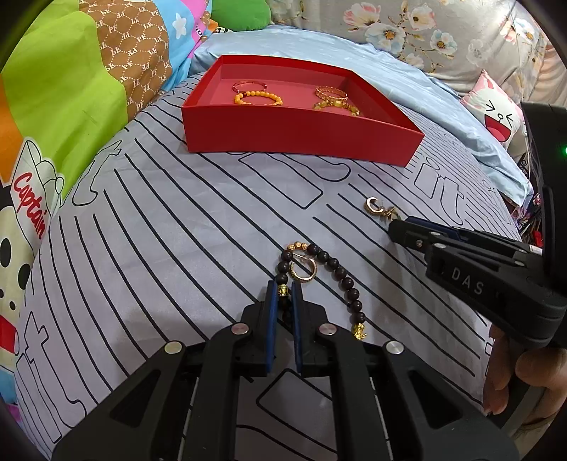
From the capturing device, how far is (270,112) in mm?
159

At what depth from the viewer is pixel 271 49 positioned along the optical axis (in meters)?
0.365

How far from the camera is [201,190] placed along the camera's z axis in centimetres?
16.1

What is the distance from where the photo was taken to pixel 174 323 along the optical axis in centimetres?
10.7

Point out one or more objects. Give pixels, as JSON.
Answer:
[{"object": "dark bead bracelet", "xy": [336, 273]}, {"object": "gold hoop earring", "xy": [302, 271]}]

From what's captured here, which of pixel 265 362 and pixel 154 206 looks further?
pixel 154 206

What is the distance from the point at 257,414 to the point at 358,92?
421mm

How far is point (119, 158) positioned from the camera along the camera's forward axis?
6.63 inches

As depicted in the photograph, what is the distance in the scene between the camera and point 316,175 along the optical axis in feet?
0.623

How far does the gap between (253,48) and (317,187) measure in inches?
16.69

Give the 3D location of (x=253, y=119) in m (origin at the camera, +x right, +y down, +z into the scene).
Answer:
(-0.025, -0.092, 0.163)

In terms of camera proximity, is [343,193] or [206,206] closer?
[206,206]

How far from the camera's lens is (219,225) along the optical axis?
0.147 meters

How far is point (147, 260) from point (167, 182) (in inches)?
2.78

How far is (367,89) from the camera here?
277 millimetres

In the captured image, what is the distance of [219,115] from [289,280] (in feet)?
0.455

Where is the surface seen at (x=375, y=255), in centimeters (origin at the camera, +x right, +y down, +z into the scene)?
(6.9, 1.8, 15.3)

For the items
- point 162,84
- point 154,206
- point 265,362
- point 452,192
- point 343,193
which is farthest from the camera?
point 162,84
